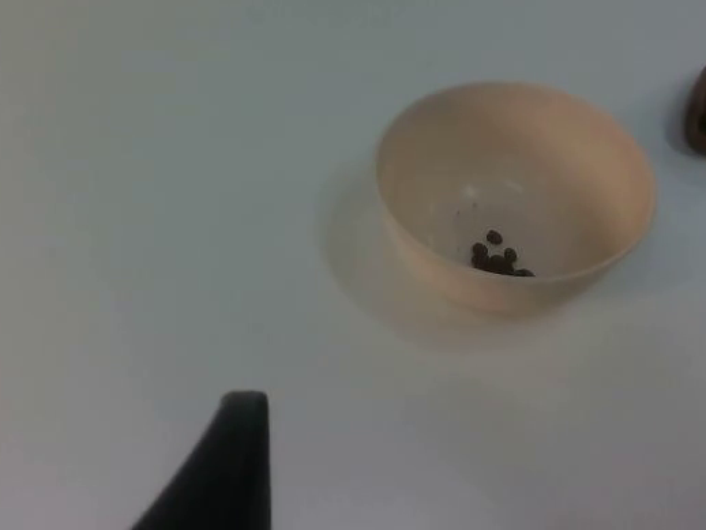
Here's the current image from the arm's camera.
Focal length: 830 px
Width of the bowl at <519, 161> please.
14.4 centimetres.
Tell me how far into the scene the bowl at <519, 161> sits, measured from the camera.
51.1 centimetres.
